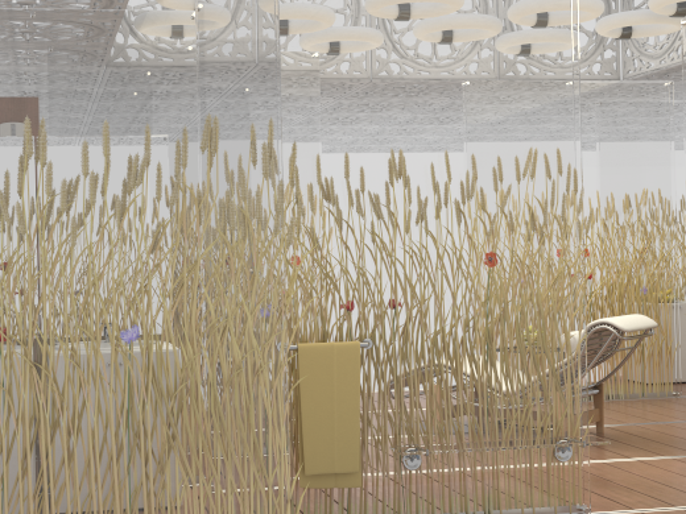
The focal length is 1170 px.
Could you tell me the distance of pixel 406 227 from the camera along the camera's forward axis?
5370 millimetres

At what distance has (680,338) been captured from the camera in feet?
35.7

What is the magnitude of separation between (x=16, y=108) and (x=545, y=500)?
10.3 ft

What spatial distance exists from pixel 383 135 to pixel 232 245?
1624 millimetres

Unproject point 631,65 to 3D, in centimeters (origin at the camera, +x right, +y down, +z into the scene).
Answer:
(264, -177, 1106)

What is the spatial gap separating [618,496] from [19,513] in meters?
3.38

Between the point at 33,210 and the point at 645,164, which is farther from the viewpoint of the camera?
the point at 645,164

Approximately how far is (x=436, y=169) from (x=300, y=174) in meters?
0.64

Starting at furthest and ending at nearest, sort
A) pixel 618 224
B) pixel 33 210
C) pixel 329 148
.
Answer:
pixel 618 224, pixel 329 148, pixel 33 210

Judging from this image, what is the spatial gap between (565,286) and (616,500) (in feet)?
3.87

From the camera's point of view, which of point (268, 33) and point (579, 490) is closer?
point (268, 33)

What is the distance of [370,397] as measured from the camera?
17.5 ft

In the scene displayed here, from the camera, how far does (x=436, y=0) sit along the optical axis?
541cm

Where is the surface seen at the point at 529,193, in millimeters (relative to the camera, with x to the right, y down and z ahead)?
(859, -297, 5524)

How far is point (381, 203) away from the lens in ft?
17.5

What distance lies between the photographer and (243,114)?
12.8 ft

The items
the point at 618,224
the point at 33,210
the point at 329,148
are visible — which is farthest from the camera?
the point at 618,224

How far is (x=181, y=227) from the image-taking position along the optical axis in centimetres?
386

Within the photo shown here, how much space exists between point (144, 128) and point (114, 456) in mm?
1087

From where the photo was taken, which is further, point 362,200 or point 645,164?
point 645,164

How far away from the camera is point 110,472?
12.4 ft

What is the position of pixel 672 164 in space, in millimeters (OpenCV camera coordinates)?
(2689, -766, 9894)

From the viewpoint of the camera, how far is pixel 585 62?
11.1 metres
